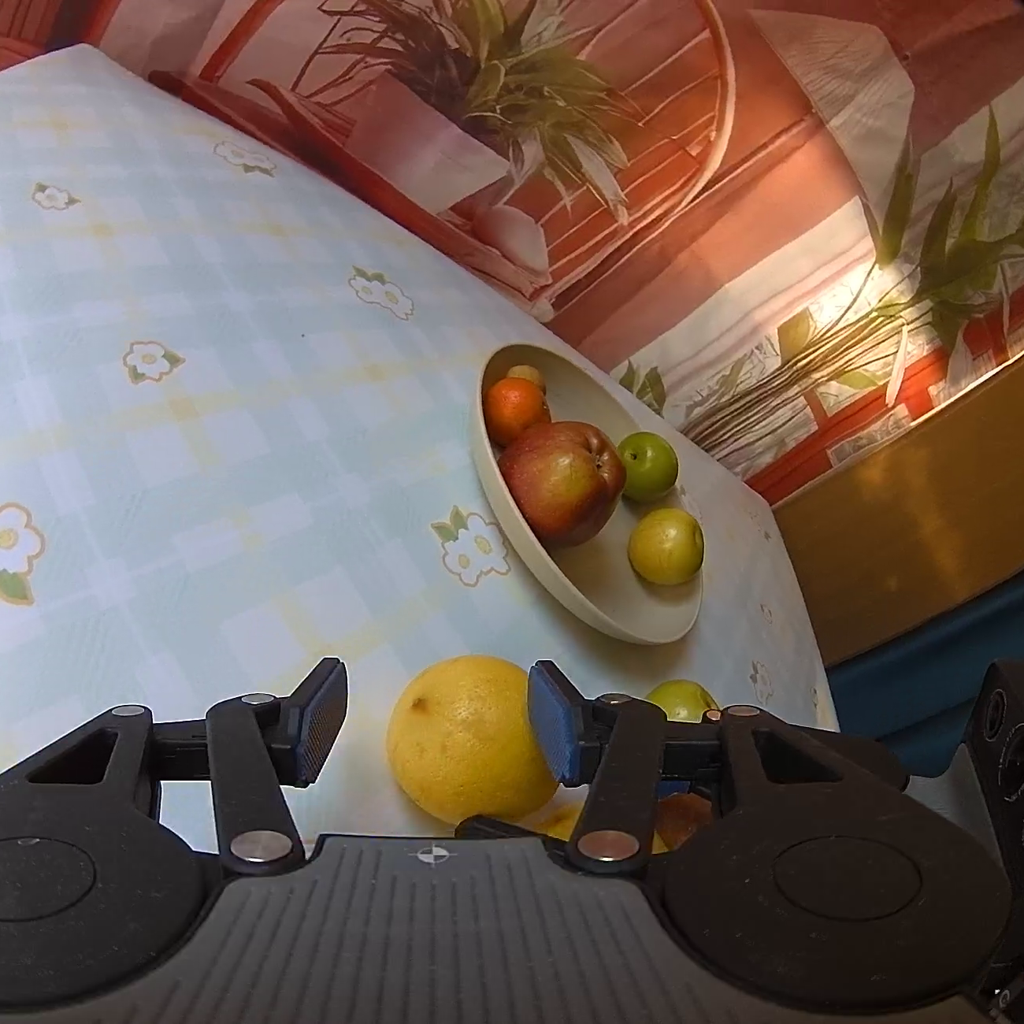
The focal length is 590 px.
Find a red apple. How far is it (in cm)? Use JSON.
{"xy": [562, 471], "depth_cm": 24.8}
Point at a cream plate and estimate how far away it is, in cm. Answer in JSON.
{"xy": [649, 613], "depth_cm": 33.5}
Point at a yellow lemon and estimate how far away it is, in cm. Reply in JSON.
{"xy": [461, 744], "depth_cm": 16.0}
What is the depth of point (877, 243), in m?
0.440
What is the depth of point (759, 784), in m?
0.067
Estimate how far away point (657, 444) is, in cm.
35.8
